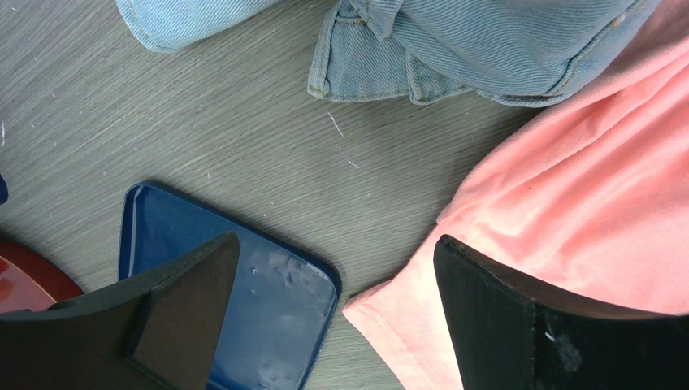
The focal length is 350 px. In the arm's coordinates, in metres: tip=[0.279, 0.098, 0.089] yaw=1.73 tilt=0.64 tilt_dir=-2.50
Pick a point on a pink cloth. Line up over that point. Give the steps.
Pink cloth: pixel (568, 206)
Spot straight below the gripper: (376, 191)
Error right in the image ≈ 0.105 m
Error up in the image ≈ 0.004 m
Image right, in the arm's axes = (cos(yaw), sin(yaw)) = (cos(1.73), sin(1.73)) = (-0.159, 0.987)
Image up, in the arm's axes = (-sin(yaw), cos(yaw)) = (-0.987, -0.159)
Move = error right × image right + error up × image up = 0.105 × (-0.159, 0.987) + 0.004 × (-0.987, -0.159) = (-0.021, 0.103) m
Target = tip + move = (0.279, 0.098) + (-0.021, 0.103) = (0.258, 0.201) m
Distance to move = √((-0.021)² + 0.103²) = 0.105 m
Already lined up (within 0.02 m)? 0.105 ≥ 0.02, so no
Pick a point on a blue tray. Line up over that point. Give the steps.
Blue tray: pixel (285, 288)
Spot straight below the gripper: (376, 191)
Error right in the image ≈ -0.067 m
Error up in the image ≈ -0.083 m
Image right, in the arm's axes = (cos(yaw), sin(yaw)) = (cos(1.73), sin(1.73)) = (-0.159, 0.987)
Image up, in the arm's axes = (-sin(yaw), cos(yaw)) = (-0.987, -0.159)
Move = error right × image right + error up × image up = -0.067 × (-0.159, 0.987) + (-0.083) × (-0.987, -0.159) = (0.093, -0.053) m
Target = tip + move = (0.279, 0.098) + (0.093, -0.053) = (0.372, 0.045) m
Distance to move = √(0.093² + (-0.053)²) = 0.107 m
Already lined up (within 0.02 m)? 0.107 ≥ 0.02, so no
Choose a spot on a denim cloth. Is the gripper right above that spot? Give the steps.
Denim cloth: pixel (520, 50)
Spot straight below the gripper: (376, 191)
Error right in the image ≈ 0.065 m
Error up in the image ≈ 0.076 m
Image right, in the arm's axes = (cos(yaw), sin(yaw)) = (cos(1.73), sin(1.73)) = (-0.159, 0.987)
Image up, in the arm's axes = (-sin(yaw), cos(yaw)) = (-0.987, -0.159)
Move = error right × image right + error up × image up = 0.065 × (-0.159, 0.987) + 0.076 × (-0.987, -0.159) = (-0.085, 0.052) m
Target = tip + move = (0.279, 0.098) + (-0.085, 0.052) = (0.194, 0.150) m
Distance to move = √((-0.085)² + 0.052²) = 0.100 m
Lined up (within 0.02 m)? 0.100 ≥ 0.02, so no
